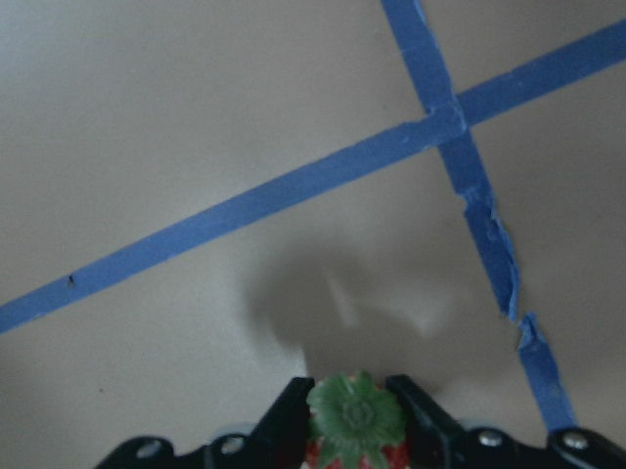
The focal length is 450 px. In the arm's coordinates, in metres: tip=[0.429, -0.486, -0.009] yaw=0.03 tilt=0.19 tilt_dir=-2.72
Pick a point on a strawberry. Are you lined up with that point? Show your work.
Strawberry: pixel (357, 422)
Going straight down, the gripper lands at: (348, 399)
Offset right in the image ≈ 0.005 m
Offset up in the image ≈ 0.011 m (measured in the arm's xy plane; from this camera angle, the point appears below the landing spot)
Image right, in the arm's axes = (cos(yaw), sin(yaw)) = (cos(0.03), sin(0.03)) = (1.000, 0.030)
Image up, in the arm's axes = (-sin(yaw), cos(yaw)) = (-0.030, 1.000)
Move = offset right × image right + offset up × image up = 0.005 × (1.000, 0.030) + 0.011 × (-0.030, 1.000) = (0.005, 0.011) m
Target = tip + move = (0.429, -0.486) + (0.005, 0.011) = (0.434, -0.475) m
Distance to move = √(0.005² + 0.011²) = 0.012 m
Lined up (within 0.02 m)? 0.012 < 0.02, so yes
